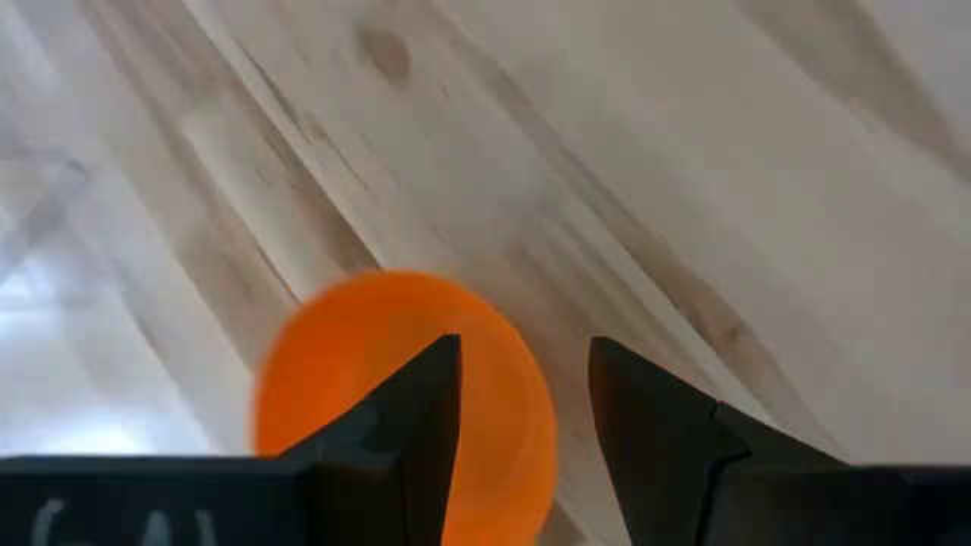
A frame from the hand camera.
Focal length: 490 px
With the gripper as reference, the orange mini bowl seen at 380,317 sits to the left.
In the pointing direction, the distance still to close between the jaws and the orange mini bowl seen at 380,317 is 9.4 centimeters.
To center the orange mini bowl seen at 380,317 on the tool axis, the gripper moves 5.7 centimeters left and 3.2 centimeters down.
